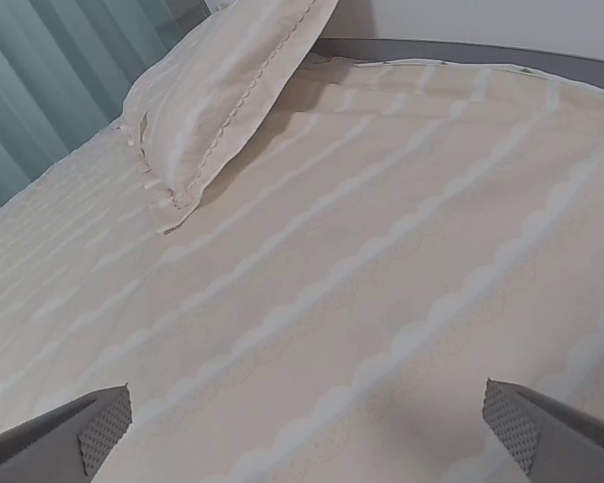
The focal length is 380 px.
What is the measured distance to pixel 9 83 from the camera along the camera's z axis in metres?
1.095

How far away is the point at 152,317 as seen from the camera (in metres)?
0.313

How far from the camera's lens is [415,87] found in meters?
0.401

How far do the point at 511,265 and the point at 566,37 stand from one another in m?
0.242

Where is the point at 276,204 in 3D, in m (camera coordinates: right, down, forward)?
(-0.024, -0.035, 0.357)

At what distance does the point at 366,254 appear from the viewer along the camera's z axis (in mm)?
269

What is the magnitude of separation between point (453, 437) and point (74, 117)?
1.595 meters

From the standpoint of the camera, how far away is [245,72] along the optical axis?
436mm

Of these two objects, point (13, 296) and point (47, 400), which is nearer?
point (47, 400)

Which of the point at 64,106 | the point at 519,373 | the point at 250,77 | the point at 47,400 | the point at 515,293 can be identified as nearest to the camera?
the point at 519,373

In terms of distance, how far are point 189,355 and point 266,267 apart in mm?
91

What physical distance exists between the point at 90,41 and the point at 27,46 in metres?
0.245

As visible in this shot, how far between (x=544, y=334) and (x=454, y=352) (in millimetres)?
49

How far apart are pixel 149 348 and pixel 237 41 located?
37.4cm

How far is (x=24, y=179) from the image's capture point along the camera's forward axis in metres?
1.272

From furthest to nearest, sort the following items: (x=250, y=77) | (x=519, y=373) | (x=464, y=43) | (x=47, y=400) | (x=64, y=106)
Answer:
1. (x=64, y=106)
2. (x=250, y=77)
3. (x=464, y=43)
4. (x=47, y=400)
5. (x=519, y=373)

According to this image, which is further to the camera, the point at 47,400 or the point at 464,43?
the point at 464,43

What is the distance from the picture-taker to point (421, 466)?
0.526 ft

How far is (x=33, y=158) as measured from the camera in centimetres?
126.0

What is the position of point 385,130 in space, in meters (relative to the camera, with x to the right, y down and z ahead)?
(0.087, -0.114, 0.372)

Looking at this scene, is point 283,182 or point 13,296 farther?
point 13,296

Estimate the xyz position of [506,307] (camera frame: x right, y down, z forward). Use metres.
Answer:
(0.115, 0.039, 0.196)

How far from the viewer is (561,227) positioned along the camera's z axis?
0.695 ft
